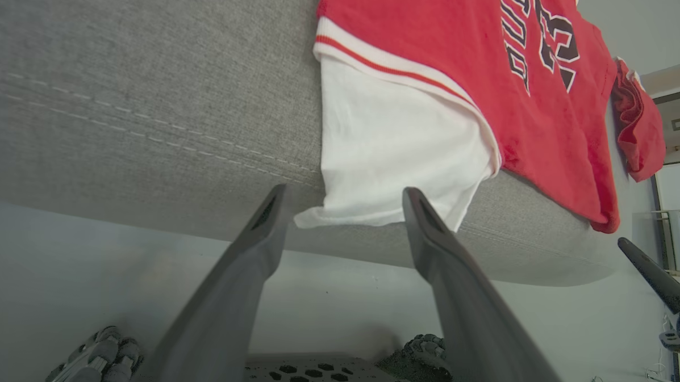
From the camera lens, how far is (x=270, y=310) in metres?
0.440

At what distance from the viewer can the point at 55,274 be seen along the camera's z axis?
0.298 meters

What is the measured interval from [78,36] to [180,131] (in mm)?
43

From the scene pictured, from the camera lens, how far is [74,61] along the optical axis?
0.084 metres

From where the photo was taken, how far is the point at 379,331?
1.825 ft

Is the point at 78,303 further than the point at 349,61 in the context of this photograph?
Yes

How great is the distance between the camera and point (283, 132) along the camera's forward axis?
125 millimetres

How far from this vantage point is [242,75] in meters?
0.112

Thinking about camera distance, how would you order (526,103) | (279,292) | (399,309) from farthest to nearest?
(399,309) → (279,292) → (526,103)

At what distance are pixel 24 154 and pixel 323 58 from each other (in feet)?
0.414

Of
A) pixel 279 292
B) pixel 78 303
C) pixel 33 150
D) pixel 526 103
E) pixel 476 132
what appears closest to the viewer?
pixel 33 150

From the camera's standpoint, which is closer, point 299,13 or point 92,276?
point 299,13

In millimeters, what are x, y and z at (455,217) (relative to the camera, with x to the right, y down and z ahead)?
(70, 16, 170)

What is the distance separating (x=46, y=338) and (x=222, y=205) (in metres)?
0.346

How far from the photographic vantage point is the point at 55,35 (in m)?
0.080

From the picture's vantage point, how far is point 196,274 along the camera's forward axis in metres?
0.384

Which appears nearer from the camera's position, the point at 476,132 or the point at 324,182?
the point at 324,182

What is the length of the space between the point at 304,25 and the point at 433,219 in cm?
10.2

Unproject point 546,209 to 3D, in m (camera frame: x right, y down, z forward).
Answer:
(0.200, 0.018, 0.269)

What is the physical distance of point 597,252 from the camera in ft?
1.270

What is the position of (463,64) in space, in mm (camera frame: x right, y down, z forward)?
(78, -80, 173)

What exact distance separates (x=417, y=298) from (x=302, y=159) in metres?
0.584

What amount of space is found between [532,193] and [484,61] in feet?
0.436
